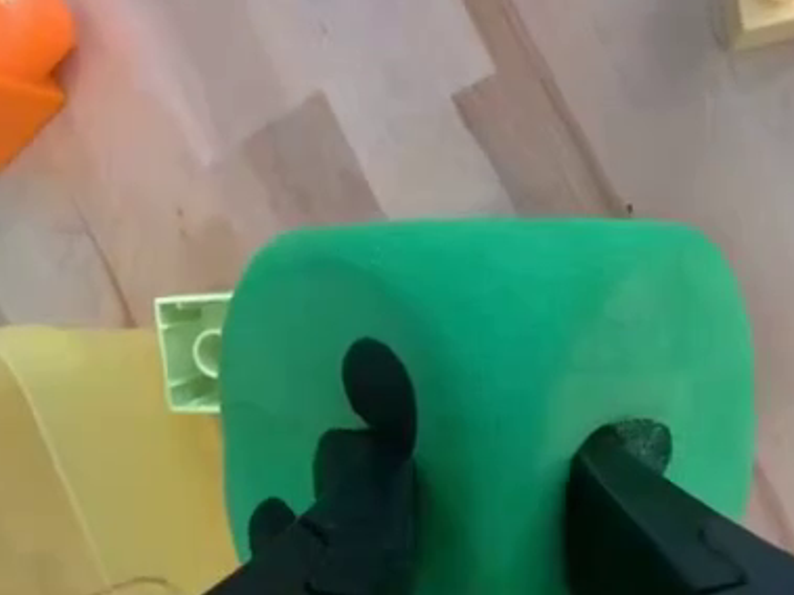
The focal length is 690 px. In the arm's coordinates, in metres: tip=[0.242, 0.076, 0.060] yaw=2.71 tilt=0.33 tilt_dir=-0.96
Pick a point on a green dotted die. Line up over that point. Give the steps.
Green dotted die: at (487, 407)
Going straight down, the gripper lands at: (497, 470)
Error right in the picture ≈ 0.001 m
Error up in the picture ≈ 0.016 m
Picture right, in the arm's axes = (cos(yaw), sin(yaw)) = (cos(2.71), sin(2.71)) = (-0.908, 0.418)
Picture up, in the arm's axes = (-sin(yaw), cos(yaw)) = (-0.418, -0.908)
Move = error right × picture right + error up × picture up = 0.001 × (-0.908, 0.418) + 0.016 × (-0.418, -0.908) = (-0.008, -0.014) m
New position = tip + move = (0.242, 0.076) + (-0.008, -0.014) = (0.234, 0.062) m
Length of the move = √((-0.008)² + (-0.014)²) = 0.016 m
Lined up before moving (within 0.02 m)? 0.016 < 0.02, so yes
